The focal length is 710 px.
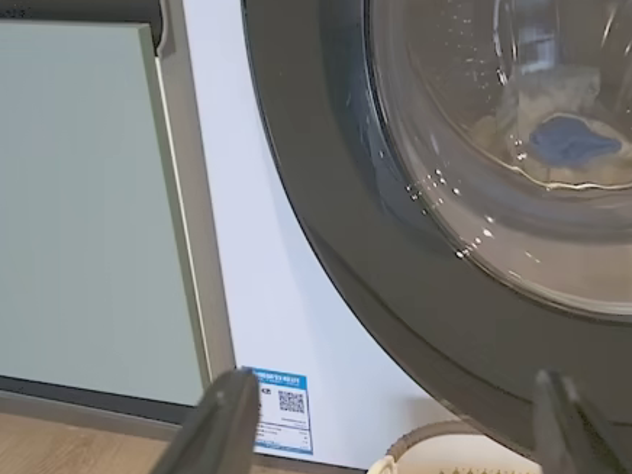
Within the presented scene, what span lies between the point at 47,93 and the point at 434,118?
1.017ft

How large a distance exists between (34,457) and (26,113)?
0.43 meters

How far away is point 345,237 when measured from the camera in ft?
1.76

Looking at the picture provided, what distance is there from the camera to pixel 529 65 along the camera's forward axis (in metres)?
0.48

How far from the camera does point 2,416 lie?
0.92 m

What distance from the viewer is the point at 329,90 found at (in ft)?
1.64

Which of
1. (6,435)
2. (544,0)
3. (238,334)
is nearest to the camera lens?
(544,0)

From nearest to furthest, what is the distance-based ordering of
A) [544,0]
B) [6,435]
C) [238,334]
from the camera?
[544,0] → [238,334] → [6,435]

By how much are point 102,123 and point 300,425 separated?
0.34 meters

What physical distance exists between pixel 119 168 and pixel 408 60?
262 millimetres

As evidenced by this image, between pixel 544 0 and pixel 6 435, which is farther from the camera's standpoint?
pixel 6 435

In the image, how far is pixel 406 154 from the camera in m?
0.52

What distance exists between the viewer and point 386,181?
1.715 ft

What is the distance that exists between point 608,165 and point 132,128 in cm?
36.6

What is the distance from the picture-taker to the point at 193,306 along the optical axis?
67.3 cm

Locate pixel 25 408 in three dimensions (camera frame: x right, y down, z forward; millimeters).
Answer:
(-361, 216, 920)

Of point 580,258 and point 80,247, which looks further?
point 80,247

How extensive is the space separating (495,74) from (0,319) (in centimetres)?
56.2

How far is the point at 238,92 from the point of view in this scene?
54.6 centimetres

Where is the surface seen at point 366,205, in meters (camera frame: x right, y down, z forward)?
(0.038, -0.023, 0.527)

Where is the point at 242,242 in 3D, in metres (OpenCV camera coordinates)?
(-0.060, 0.006, 0.614)

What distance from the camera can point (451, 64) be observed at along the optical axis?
19.67 inches

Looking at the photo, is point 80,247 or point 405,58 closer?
point 405,58
